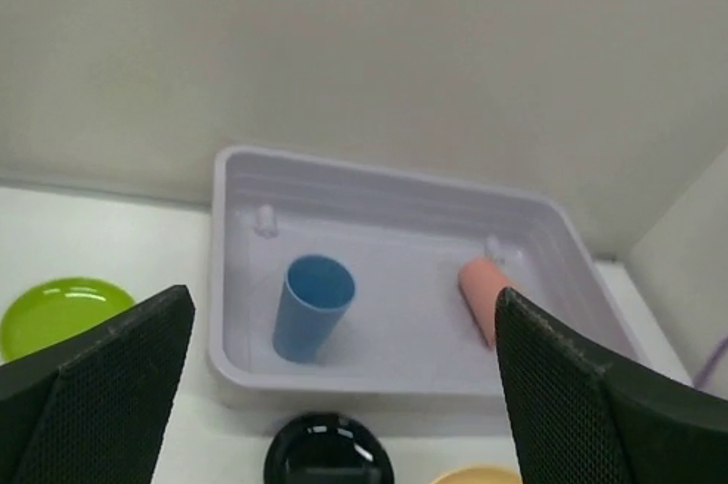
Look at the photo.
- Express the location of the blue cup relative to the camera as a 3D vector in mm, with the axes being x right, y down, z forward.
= [-55, 76, 727]
